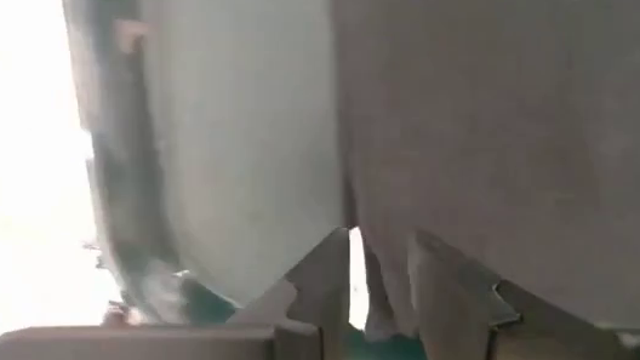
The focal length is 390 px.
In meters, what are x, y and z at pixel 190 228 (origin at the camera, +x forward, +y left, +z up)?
(0.159, 0.051, -0.019)

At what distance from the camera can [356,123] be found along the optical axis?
0.433 ft

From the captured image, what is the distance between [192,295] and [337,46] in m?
0.109

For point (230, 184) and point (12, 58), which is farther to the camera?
point (12, 58)

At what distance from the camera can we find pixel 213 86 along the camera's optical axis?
0.479ft

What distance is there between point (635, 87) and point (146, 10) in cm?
16.2

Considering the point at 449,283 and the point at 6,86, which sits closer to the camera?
the point at 449,283

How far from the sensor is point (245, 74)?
14.2 centimetres

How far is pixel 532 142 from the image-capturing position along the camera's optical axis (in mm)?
117

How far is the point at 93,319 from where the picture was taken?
0.597 feet

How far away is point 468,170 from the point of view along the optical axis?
0.405ft

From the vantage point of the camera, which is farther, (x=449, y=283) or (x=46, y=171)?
(x=46, y=171)

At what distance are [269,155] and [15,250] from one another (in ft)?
0.448

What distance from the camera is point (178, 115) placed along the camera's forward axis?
5.98 inches

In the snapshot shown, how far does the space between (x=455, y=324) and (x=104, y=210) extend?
5.72 inches

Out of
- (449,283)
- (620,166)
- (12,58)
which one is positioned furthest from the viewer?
(12,58)

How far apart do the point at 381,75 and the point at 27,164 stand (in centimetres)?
16.0

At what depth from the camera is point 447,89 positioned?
0.121 metres

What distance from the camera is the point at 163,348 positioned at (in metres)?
0.033

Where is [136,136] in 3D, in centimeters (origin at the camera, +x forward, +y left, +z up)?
(15.5, 7.0, 1.7)

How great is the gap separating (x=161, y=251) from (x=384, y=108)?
104 millimetres

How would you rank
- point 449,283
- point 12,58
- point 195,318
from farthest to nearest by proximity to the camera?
point 12,58 → point 195,318 → point 449,283

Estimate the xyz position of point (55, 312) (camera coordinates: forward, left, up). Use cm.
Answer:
(18.7, 12.3, -6.2)
